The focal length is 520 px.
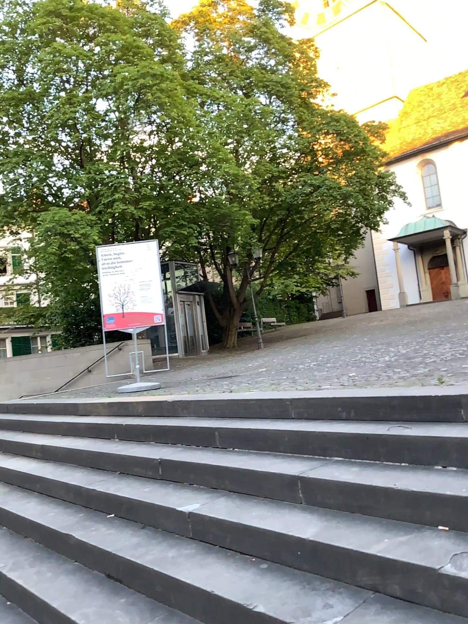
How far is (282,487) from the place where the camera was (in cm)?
270

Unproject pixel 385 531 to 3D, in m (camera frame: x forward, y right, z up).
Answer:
(2.12, 0.62, -0.92)

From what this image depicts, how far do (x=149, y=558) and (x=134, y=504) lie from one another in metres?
0.67

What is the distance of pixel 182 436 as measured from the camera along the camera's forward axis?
405cm

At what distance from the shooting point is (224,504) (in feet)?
9.16

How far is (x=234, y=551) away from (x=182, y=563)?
25 cm

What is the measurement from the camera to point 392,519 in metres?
2.22

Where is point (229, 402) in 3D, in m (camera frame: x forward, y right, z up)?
(4.17, -0.03, -0.78)

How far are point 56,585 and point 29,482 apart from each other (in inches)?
68.0

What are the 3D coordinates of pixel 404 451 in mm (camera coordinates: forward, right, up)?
(2557, 847, -719)

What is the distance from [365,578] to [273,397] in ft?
6.28

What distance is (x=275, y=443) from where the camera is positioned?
10.8ft

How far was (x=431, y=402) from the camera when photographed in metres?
2.76

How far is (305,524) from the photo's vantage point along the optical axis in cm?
233

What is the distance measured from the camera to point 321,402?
3385 mm

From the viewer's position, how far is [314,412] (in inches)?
134

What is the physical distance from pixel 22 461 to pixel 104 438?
771mm
